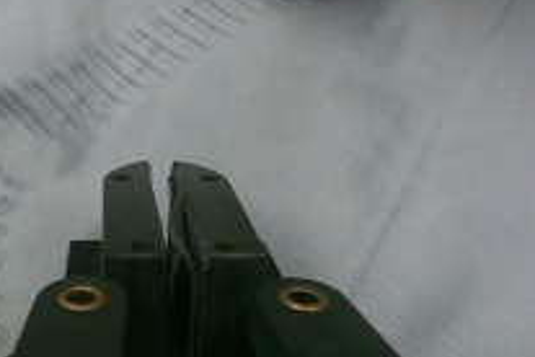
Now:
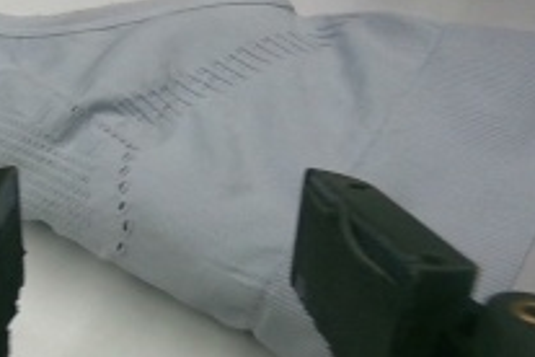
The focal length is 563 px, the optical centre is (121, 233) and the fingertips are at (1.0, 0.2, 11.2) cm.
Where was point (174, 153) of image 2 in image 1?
[83, 197]
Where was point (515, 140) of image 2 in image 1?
out of view
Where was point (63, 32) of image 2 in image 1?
out of view
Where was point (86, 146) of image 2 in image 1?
out of view
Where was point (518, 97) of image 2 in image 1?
out of view
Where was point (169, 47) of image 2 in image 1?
out of view
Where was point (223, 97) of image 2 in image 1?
[170, 85]
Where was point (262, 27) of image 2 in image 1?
out of view
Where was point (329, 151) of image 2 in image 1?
[344, 188]
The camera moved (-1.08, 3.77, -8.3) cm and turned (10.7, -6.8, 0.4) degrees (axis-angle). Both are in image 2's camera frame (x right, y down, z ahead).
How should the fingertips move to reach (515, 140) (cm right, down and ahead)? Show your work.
Same point in image 1: out of view, so can't triangulate
Depth ≈ 19.0 cm
Right of the camera = (x - centre x) · depth / focal length = (515 - 121) · 19.0 / 563 = 13.3 cm
Down from the camera = (y - centre y) · depth / focal length = (140 - 233) · 19.0 / 563 = -3.1 cm
From the fingertips = (right, down, depth) - fingertips = (13.3, -3.1, 19.0) - (1.0, 0.2, 11.2) = (12.3, -3.3, 7.8) cm
Would the fingertips close on that exact spot? no
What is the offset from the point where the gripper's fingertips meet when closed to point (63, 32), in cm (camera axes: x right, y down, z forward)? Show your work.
Same point in image 1: out of view, so can't triangulate
Depth ≈ 27.9 cm
Right of the camera = (x - centre x) · depth / focal length = (63 - 121) · 27.9 / 563 = -2.9 cm
Down from the camera = (y - centre y) · depth / focal length = (32 - 233) · 27.9 / 563 = -10.0 cm
From the fingertips = (right, down, depth) - fingertips = (-2.9, -10.0, 27.9) - (1.0, 0.2, 11.2) = (-3.9, -10.2, 16.7) cm
Would the fingertips close on that exact spot? no
